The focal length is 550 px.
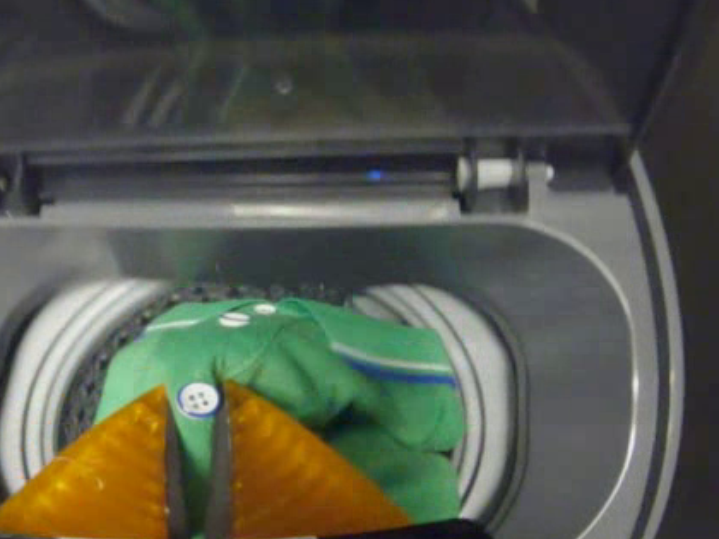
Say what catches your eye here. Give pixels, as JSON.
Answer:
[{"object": "top-loading washing machine", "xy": [273, 250]}, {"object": "green garment", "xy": [351, 379]}]

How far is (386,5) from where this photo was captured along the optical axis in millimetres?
160

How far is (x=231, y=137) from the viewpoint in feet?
0.686

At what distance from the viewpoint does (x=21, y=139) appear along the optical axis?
0.196 meters

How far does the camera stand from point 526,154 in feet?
0.755

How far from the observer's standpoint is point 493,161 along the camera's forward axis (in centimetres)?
22.9

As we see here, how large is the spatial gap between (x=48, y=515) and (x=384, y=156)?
0.624 feet

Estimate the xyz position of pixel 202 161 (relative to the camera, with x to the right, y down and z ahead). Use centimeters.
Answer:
(-6.4, -5.0, 21.6)

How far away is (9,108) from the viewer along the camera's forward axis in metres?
0.180

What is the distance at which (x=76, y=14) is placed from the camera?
0.480ft

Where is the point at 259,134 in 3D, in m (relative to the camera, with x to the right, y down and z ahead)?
(-0.039, -0.061, 0.209)

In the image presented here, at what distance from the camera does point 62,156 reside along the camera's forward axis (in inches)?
8.06
